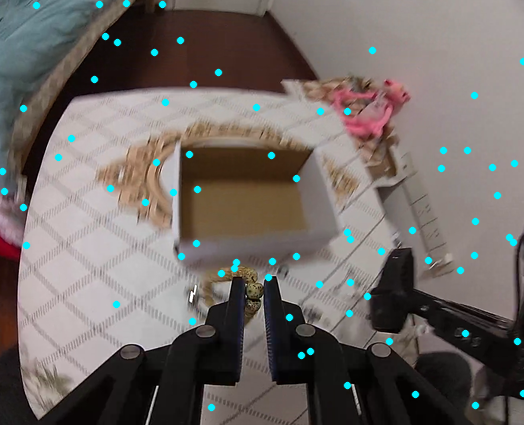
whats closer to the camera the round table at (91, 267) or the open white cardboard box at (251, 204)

The round table.

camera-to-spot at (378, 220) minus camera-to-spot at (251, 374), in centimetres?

15.0cm.

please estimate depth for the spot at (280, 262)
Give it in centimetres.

30.5cm.

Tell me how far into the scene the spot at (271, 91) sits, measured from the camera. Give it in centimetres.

120.9cm.

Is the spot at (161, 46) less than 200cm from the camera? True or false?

True.

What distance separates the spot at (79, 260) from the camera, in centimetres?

23.2cm.

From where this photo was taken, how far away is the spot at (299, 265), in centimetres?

31.0cm.

